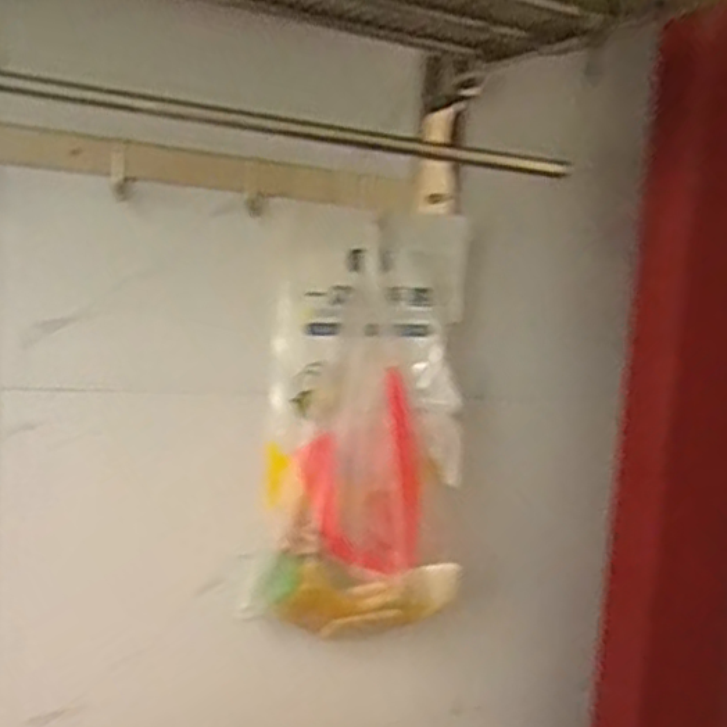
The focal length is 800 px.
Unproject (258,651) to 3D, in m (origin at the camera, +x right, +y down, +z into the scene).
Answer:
(-0.087, 0.236, 0.629)

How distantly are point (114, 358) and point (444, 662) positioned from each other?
1.329 ft

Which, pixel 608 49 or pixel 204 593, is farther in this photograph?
pixel 608 49

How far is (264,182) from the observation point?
627mm

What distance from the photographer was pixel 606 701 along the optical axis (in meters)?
0.693

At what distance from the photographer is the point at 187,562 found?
0.606 m

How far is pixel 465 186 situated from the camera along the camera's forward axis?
28.98 inches

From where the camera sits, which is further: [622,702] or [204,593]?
[622,702]

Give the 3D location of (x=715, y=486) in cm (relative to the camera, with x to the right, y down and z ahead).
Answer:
(27.9, 10.5, 70.8)

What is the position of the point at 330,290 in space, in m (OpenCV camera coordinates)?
(-0.030, -0.055, 0.650)

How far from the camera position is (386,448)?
2.119ft

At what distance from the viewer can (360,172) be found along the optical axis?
0.680m

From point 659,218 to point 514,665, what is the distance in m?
0.414

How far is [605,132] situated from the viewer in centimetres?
76.4

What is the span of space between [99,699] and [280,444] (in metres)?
0.243

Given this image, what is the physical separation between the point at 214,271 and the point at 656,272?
34.7 centimetres

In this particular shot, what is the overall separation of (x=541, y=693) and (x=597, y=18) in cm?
59.1

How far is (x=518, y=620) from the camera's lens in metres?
0.763

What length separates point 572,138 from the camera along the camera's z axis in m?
0.767

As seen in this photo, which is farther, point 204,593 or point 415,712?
point 415,712

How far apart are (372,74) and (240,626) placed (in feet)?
1.490
